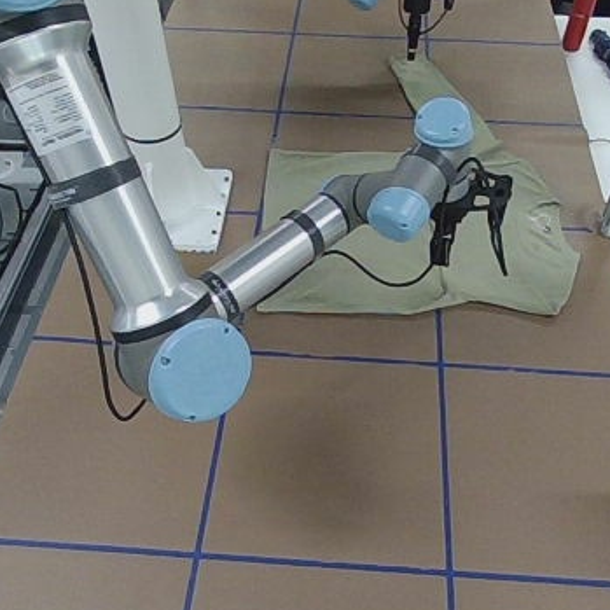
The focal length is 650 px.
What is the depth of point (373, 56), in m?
1.88
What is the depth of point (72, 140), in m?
0.60
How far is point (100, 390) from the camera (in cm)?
120.2
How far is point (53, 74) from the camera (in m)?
0.58
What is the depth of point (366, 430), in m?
1.15
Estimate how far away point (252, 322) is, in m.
1.30
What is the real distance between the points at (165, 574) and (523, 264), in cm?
95.9
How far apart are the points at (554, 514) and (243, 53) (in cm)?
155.5
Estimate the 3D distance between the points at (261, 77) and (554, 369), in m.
1.18
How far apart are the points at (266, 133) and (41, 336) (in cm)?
78.2
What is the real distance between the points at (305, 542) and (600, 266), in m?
0.88
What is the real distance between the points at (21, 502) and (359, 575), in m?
0.57
